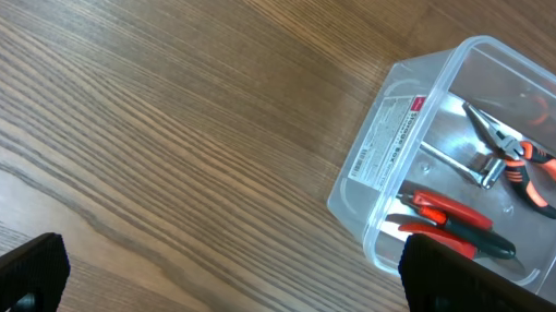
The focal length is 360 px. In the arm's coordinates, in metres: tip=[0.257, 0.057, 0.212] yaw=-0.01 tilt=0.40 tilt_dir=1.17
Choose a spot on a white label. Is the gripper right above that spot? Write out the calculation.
White label: at (400, 108)
Spot straight below the gripper: (194, 141)
Gap right in the image ≈ 0.163 m
Gap up in the image ≈ 0.033 m
Image right, in the arm's axes = (cos(yaw), sin(yaw)) = (cos(-0.01), sin(-0.01)) = (1.000, -0.010)
Image up, in the arm's axes = (-sin(yaw), cos(yaw)) = (0.010, 1.000)
Move = gap right × image right + gap up × image up = 0.163 × (1.000, -0.010) + 0.033 × (0.010, 1.000) = (0.163, 0.031) m
Target = tip + move = (0.257, 0.057) + (0.163, 0.031) = (0.420, 0.088) m
Distance to move = √(0.163² + 0.031²) = 0.166 m
Lined up (within 0.02 m)? 0.166 ≥ 0.02, so no
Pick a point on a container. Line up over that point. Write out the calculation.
Container: at (480, 73)
Spot straight below the gripper: (194, 141)
Gap right in the image ≈ 0.232 m
Gap up in the image ≈ 0.062 m
Image right, in the arm's axes = (cos(yaw), sin(yaw)) = (cos(-0.01), sin(-0.01)) = (1.000, -0.010)
Image up, in the arm's axes = (-sin(yaw), cos(yaw)) = (0.010, 1.000)
Move = gap right × image right + gap up × image up = 0.232 × (1.000, -0.010) + 0.062 × (0.010, 1.000) = (0.233, 0.060) m
Target = tip + move = (0.257, 0.057) + (0.233, 0.060) = (0.490, 0.117) m
Distance to move = √(0.233² + 0.060²) = 0.241 m
Lined up before the move (within 0.02 m)? 0.241 ≥ 0.02, so no
